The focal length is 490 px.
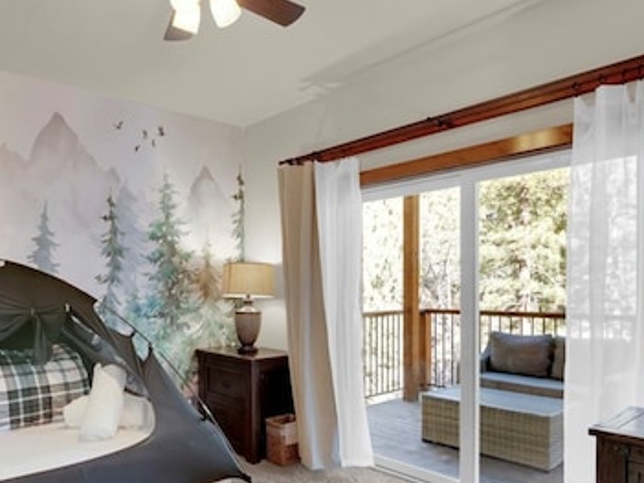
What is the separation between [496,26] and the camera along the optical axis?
2.94m

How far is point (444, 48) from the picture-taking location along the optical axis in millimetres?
3112

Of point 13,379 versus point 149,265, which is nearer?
point 13,379

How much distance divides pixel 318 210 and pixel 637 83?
5.60 ft

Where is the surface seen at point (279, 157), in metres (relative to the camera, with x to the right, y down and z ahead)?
(-0.37, -0.65, 3.98)

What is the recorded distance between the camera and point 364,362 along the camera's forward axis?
11.0ft

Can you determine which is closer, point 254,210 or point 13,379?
point 13,379

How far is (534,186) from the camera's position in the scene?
292cm

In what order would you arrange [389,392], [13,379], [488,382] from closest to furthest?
1. [13,379]
2. [488,382]
3. [389,392]

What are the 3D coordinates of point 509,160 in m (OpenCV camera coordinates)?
(0.94, -0.40, 2.94)

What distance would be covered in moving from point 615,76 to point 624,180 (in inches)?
18.2

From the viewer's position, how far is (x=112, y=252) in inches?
129

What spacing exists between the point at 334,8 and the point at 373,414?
8.59 feet

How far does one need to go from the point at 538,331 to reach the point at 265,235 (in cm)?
203

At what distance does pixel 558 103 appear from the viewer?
2.74 metres

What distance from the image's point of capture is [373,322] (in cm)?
353

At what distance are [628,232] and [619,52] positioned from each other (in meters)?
0.82

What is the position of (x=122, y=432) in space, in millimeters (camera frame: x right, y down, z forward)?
(-983, 938, 2180)

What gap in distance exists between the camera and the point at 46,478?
5.43 feet

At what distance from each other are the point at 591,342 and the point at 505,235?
0.76 m

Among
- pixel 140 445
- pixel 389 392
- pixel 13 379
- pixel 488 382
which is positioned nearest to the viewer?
pixel 140 445

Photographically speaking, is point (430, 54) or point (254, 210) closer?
point (430, 54)

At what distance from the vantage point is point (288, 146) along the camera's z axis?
392 centimetres
